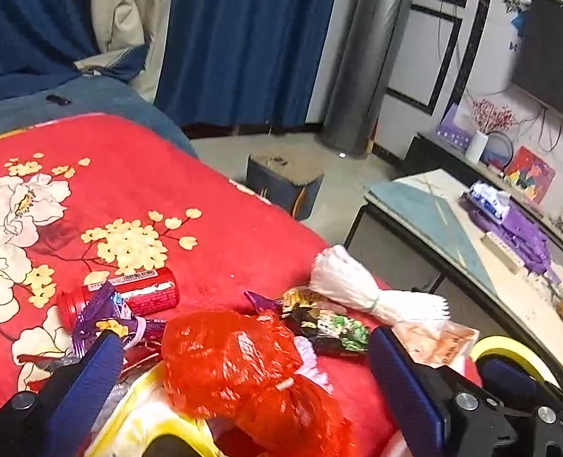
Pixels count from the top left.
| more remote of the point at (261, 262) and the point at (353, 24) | the point at (353, 24) |
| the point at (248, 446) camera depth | 6 inches |
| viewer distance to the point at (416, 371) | 3 inches |
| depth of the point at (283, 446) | 5 inches |
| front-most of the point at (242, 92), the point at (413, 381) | the point at (413, 381) |
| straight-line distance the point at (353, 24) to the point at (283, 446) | 100 inches |
